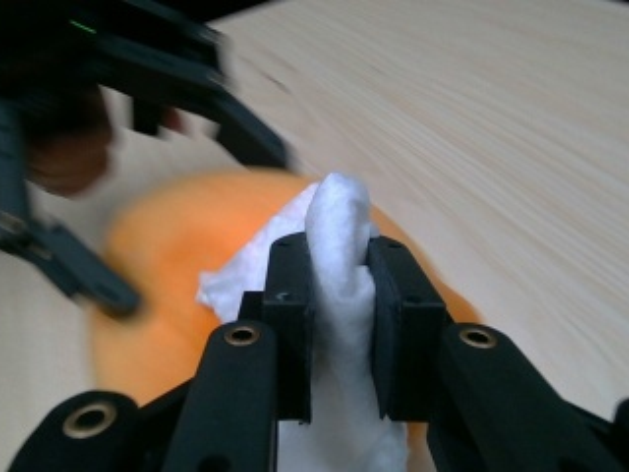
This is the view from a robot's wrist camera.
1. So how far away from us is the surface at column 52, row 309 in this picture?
It's roughly 232 mm from the lens.
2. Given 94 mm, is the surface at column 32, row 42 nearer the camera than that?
No
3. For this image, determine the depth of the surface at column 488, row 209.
It's roughly 258 mm from the lens.
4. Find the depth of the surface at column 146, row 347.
It's 100 mm away.
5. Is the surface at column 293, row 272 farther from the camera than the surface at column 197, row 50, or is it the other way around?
the surface at column 197, row 50
